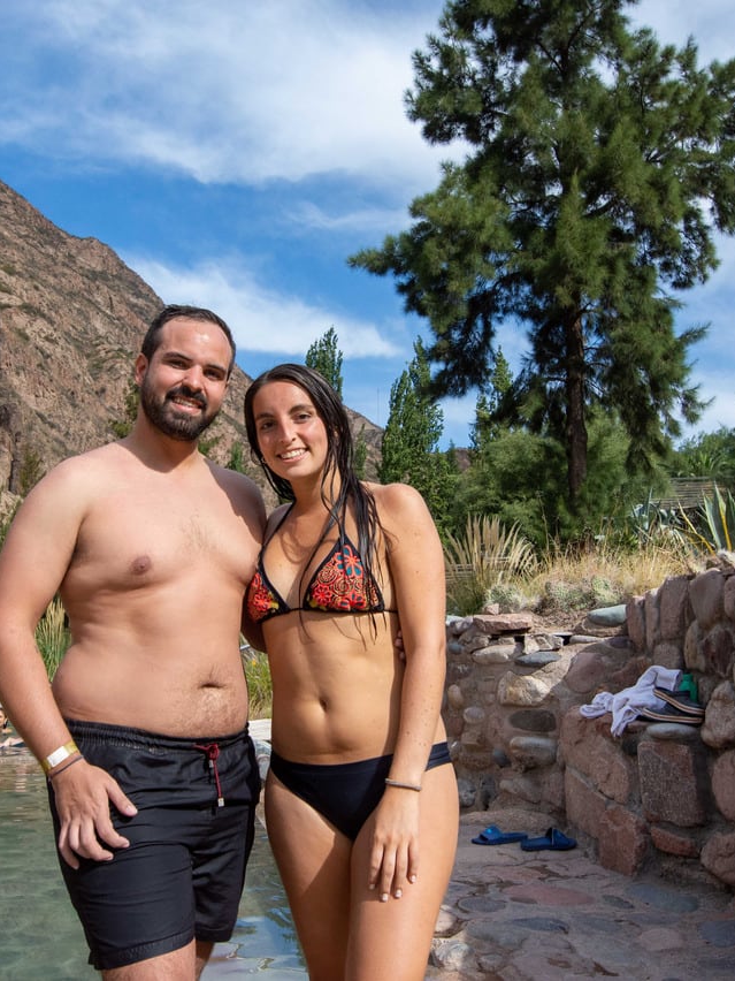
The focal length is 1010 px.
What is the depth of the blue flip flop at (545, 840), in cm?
474.6
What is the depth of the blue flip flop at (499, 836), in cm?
493.0
